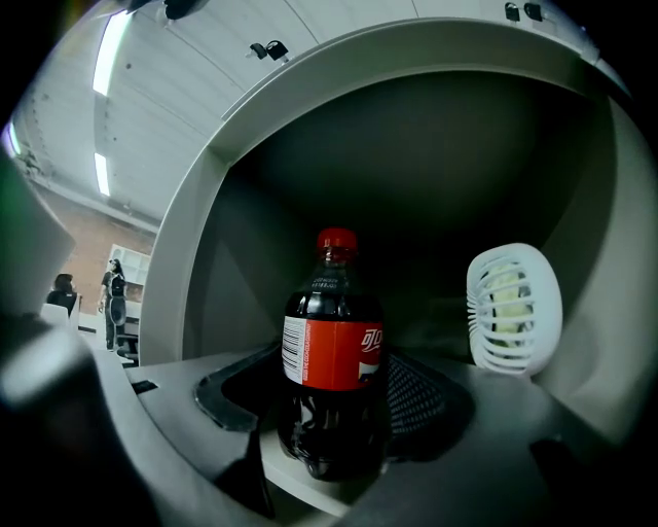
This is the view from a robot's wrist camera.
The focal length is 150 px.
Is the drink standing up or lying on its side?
Standing upright
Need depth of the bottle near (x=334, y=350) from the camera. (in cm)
about 6.6 cm
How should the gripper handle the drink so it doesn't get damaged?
Grip it gently but firmly around the middle and keep it upright so the plastic isn't crushed.
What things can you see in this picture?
A cola bottle, a white slotted plastic object, gripper jaws, a grey bin-like enclosure, ceiling lights and people in the background
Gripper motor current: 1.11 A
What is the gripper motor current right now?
1.11 A
